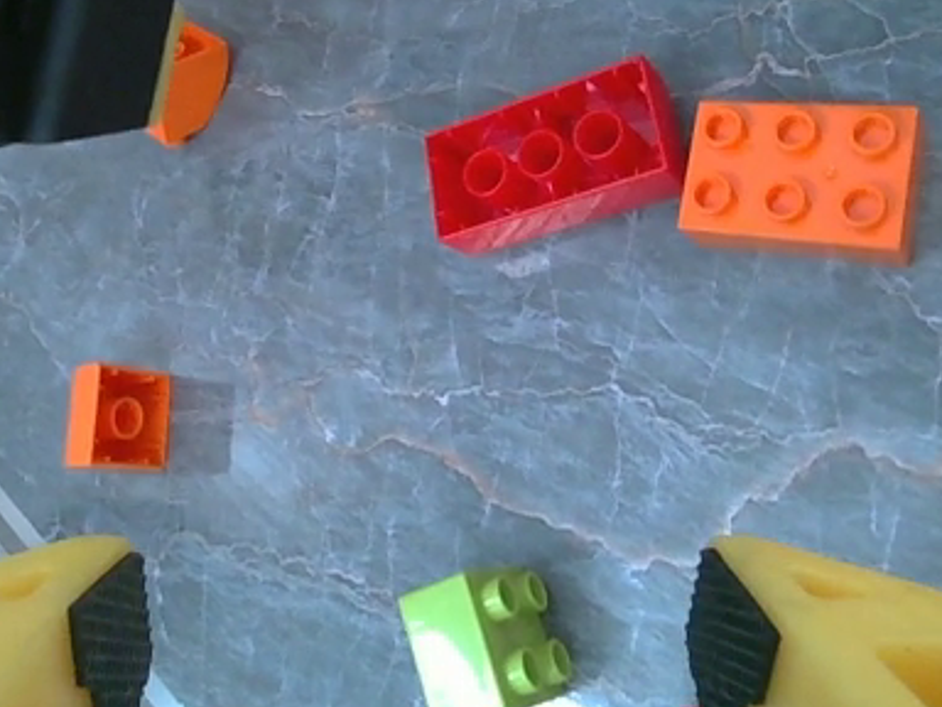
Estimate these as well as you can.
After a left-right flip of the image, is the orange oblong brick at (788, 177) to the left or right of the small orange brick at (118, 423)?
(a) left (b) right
a
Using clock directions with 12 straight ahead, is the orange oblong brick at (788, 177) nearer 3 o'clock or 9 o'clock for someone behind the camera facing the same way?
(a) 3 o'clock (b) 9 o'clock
a
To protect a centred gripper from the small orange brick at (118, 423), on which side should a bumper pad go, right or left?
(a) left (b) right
a
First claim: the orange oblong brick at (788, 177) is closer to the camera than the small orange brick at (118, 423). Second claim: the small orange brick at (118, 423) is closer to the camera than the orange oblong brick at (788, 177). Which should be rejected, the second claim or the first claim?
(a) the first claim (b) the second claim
b
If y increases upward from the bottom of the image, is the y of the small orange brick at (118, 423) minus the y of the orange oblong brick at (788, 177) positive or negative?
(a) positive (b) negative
b
